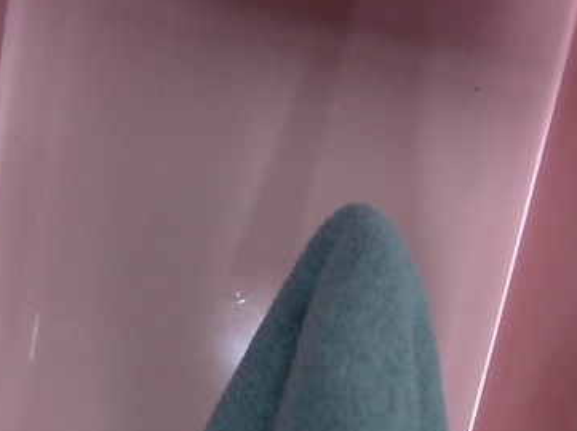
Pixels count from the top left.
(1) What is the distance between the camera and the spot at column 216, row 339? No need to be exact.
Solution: 0.31 meters
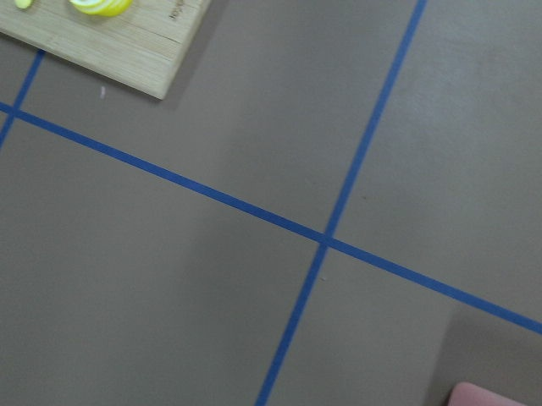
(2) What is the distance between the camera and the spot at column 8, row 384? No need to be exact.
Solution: 0.42 meters
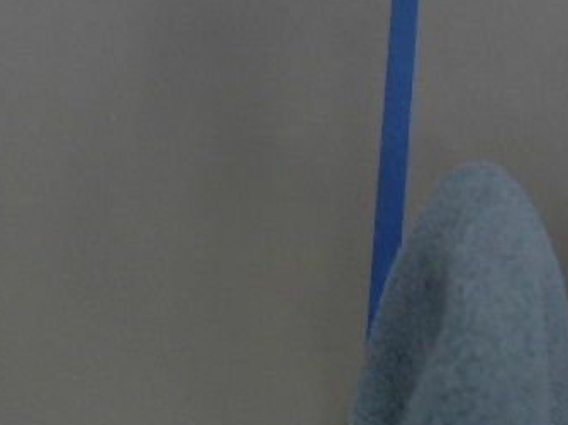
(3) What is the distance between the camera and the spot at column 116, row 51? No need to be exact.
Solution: 0.31 meters
